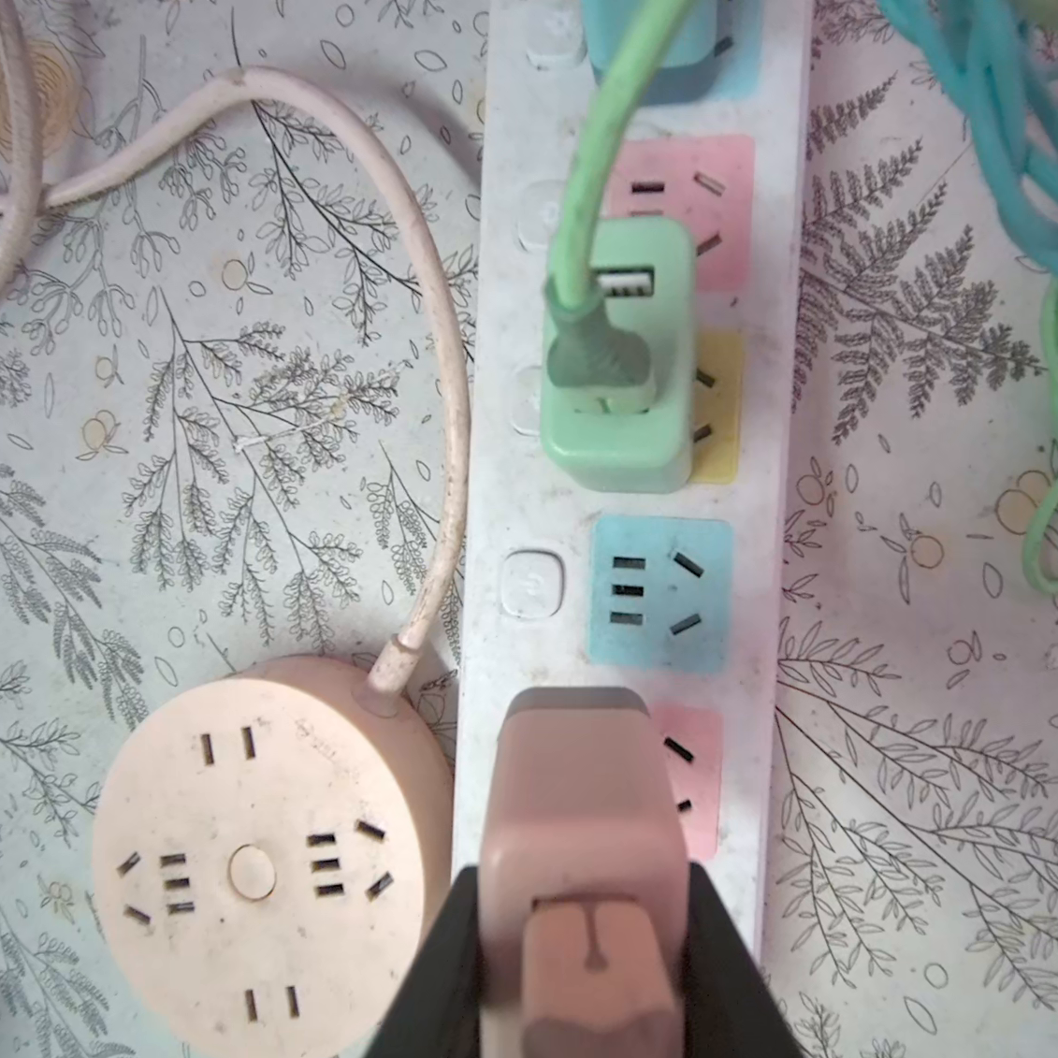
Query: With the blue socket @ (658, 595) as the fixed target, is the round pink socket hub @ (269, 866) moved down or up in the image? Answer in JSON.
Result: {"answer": "up"}
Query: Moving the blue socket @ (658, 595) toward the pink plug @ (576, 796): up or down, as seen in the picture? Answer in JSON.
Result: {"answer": "down"}
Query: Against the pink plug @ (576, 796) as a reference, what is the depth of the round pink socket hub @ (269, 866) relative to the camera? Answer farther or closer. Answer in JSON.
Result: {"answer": "farther"}
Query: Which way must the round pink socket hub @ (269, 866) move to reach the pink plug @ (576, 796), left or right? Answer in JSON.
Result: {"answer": "right"}
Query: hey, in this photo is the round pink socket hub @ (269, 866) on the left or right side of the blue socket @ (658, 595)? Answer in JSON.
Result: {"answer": "left"}
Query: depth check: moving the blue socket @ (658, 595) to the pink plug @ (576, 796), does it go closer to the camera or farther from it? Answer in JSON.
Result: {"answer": "closer"}
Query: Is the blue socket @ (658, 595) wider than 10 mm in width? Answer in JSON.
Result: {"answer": true}
